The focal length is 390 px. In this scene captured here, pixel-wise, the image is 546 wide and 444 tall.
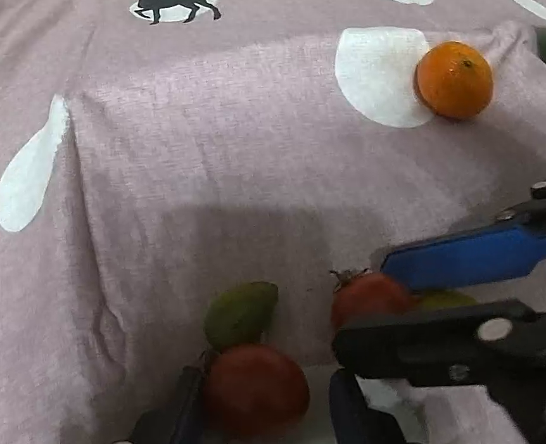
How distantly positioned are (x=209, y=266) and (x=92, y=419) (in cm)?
7.0

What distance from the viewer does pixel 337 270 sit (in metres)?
0.145

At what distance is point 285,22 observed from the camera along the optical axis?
248 mm

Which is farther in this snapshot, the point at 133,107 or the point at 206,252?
the point at 133,107

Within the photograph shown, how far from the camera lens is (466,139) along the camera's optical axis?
18.9 cm

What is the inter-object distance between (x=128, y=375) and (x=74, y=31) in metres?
0.261

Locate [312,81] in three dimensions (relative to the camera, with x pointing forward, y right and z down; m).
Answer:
(0.188, 0.020, -0.072)

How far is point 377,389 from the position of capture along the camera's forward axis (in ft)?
0.394

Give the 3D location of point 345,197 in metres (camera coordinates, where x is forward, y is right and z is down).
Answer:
(0.164, 0.031, -0.011)

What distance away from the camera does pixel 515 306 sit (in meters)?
0.071

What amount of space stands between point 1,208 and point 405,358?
18.6 centimetres

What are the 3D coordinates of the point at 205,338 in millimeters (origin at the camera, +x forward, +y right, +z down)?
(125, -23, 39)

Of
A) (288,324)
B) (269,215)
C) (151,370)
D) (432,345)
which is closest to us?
(432,345)

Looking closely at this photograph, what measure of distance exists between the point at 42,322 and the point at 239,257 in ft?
0.244

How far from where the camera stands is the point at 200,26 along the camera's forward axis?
24.2cm

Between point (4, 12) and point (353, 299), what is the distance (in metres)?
0.427

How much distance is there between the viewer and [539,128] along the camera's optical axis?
182 millimetres

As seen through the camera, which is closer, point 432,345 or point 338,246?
point 432,345

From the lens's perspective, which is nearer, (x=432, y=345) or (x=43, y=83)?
(x=432, y=345)

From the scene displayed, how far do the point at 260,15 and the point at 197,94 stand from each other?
125 mm

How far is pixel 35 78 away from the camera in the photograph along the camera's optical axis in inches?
8.30

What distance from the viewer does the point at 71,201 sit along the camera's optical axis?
12.8 centimetres

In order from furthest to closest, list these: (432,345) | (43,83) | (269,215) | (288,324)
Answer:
1. (43,83)
2. (269,215)
3. (288,324)
4. (432,345)
